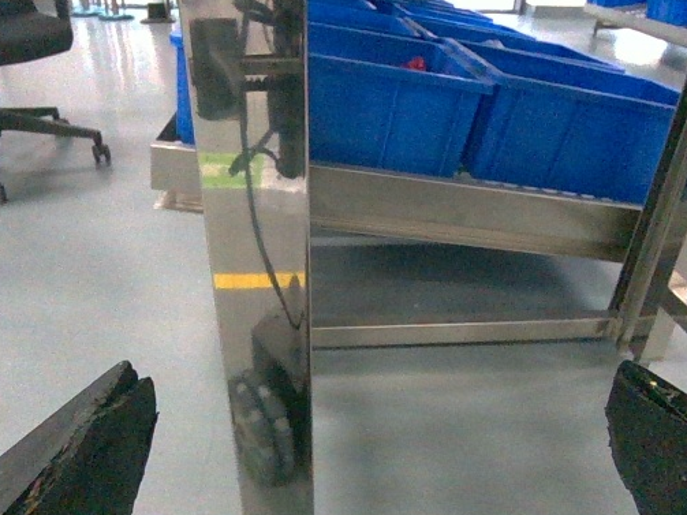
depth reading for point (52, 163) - 174 cm.
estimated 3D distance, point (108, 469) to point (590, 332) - 104 cm.
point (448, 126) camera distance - 86 cm.
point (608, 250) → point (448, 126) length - 37 cm.
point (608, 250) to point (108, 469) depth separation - 88 cm.
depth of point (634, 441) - 9 cm.
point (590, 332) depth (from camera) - 100 cm.
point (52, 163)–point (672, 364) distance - 177 cm.
